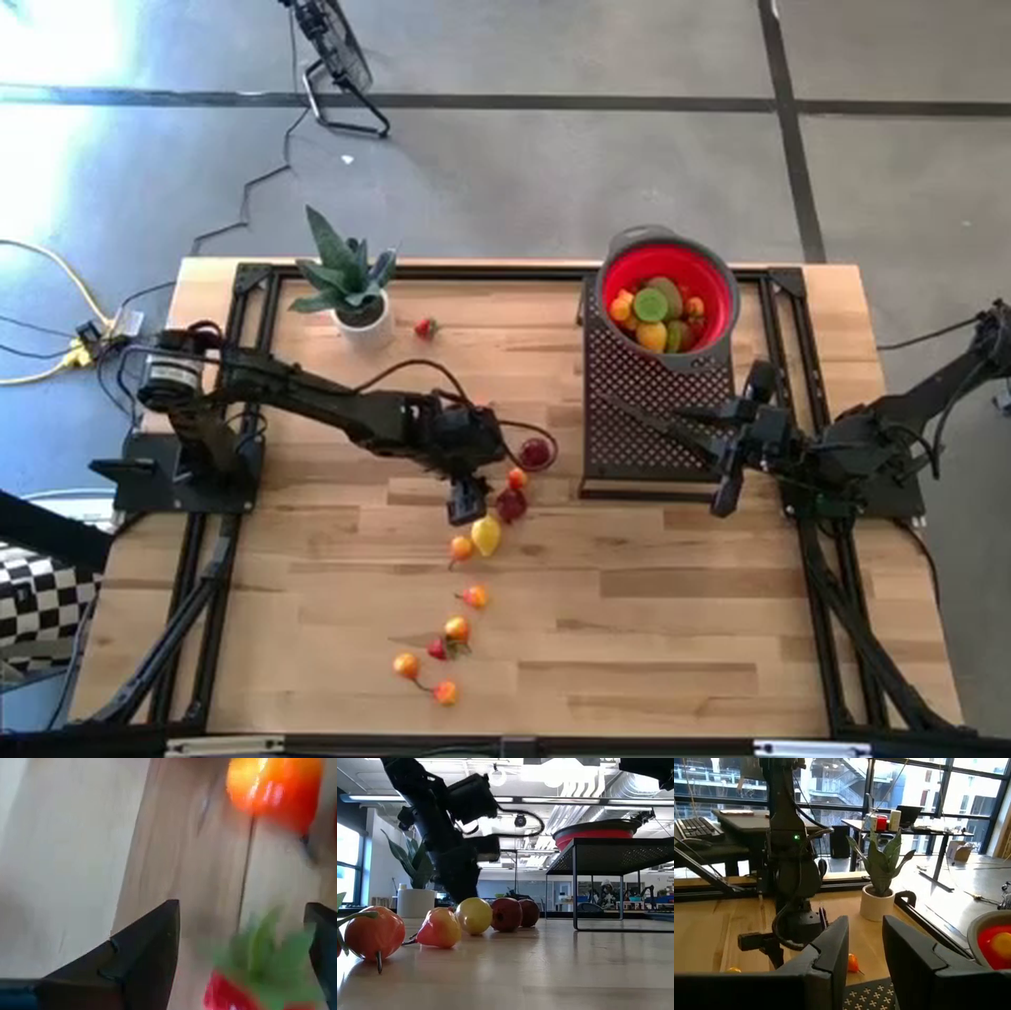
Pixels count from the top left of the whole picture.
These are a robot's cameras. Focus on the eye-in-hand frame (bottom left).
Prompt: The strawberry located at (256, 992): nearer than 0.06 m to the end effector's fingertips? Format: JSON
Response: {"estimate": true}

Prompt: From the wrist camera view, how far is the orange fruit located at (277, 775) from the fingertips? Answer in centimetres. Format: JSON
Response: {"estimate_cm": 4.9}

